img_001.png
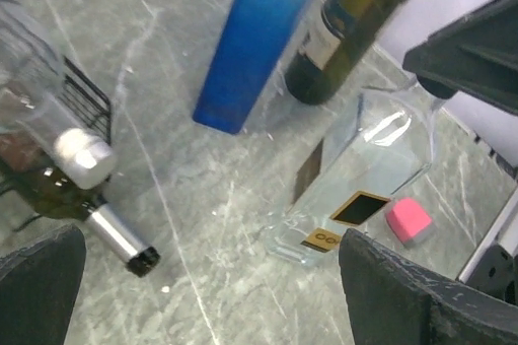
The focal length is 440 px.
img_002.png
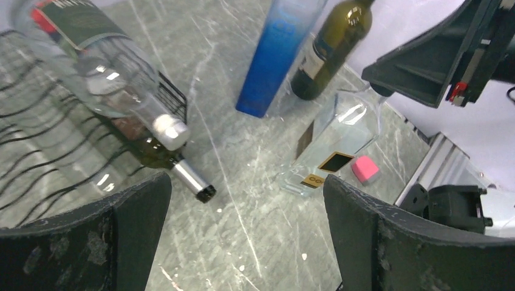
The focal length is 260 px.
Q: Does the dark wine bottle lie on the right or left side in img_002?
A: Left
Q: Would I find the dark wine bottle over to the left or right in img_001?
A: Left
